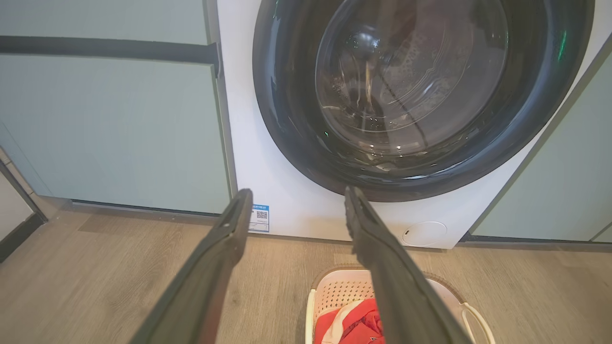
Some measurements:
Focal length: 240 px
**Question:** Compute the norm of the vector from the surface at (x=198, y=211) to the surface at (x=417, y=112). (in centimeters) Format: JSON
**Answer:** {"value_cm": 58.2}

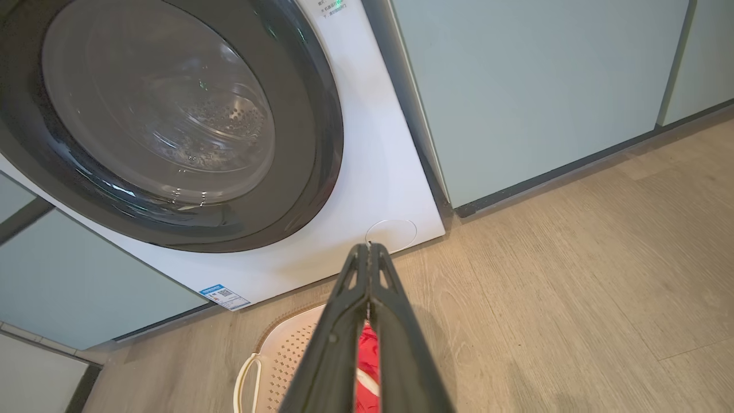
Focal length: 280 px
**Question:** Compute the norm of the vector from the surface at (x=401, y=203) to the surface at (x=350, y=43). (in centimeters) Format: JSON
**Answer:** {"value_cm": 29.7}

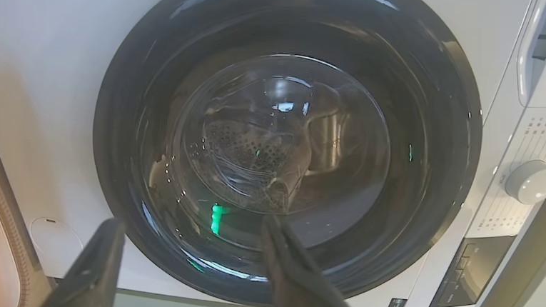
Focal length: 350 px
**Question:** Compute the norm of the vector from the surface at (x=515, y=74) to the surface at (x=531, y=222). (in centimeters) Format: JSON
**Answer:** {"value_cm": 22.9}

